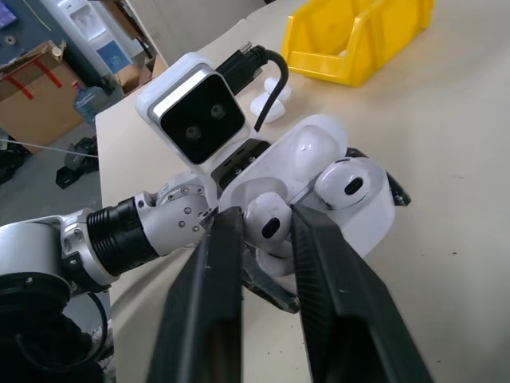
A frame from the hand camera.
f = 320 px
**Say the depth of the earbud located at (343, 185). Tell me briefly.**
Roughly 10.6 centimeters.

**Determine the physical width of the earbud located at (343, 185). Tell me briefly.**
roughly 1.8 centimeters

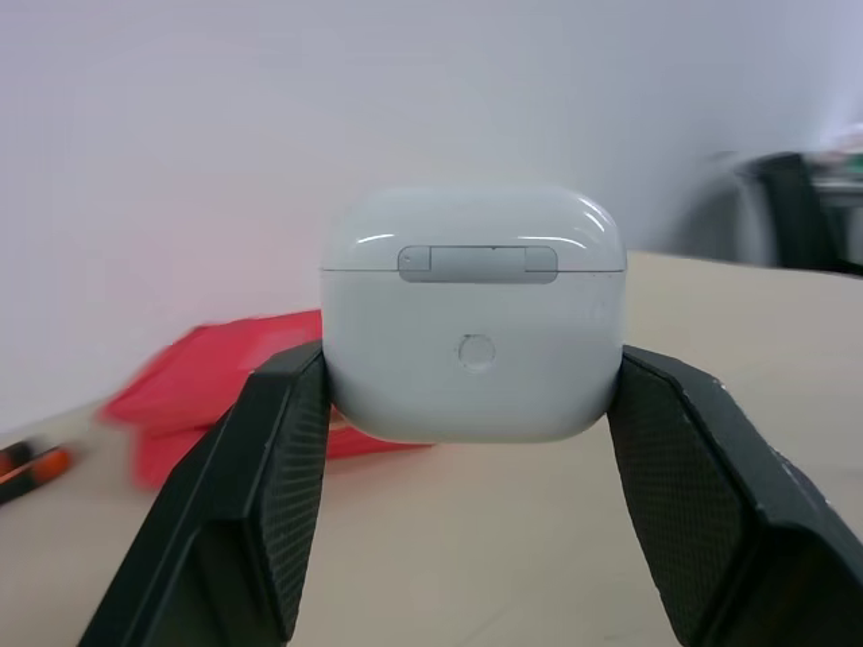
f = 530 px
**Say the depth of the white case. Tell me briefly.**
Roughly 8.8 centimeters.

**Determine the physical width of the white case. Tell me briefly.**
roughly 5.1 centimeters

